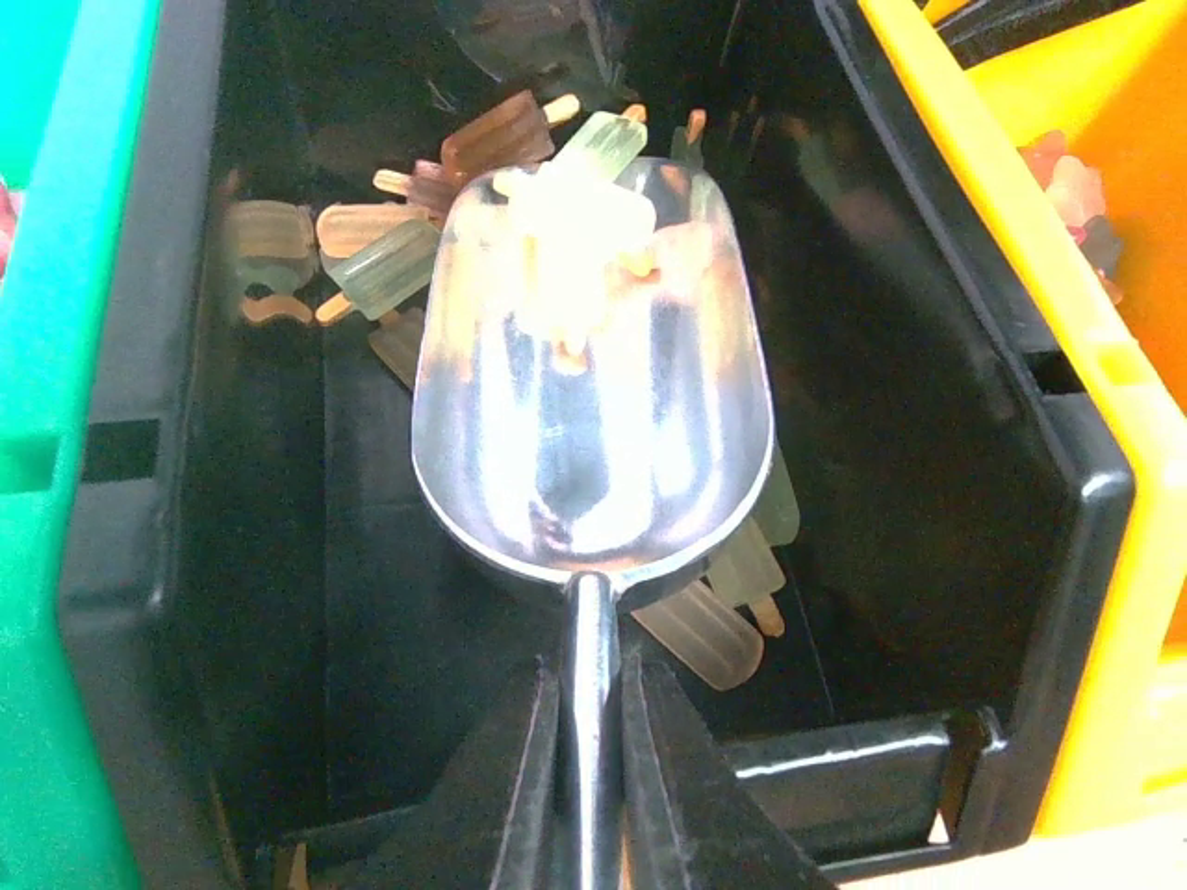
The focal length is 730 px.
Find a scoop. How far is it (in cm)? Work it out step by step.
Location: (596, 477)
Edge pixels: (459, 540), (747, 511)
Apparent size = √((747 − 459)² + (540 − 511)²) = 289 px
True size ≈ 4.2 cm
Distance from the camera = focal length × true size / apparent size = 730 × 4.2 / 289 = 10.6 cm
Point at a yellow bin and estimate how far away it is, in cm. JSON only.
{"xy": [1106, 82], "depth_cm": 20.8}
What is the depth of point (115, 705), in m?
0.074
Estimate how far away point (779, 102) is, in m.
0.153
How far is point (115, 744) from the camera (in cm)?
7.6
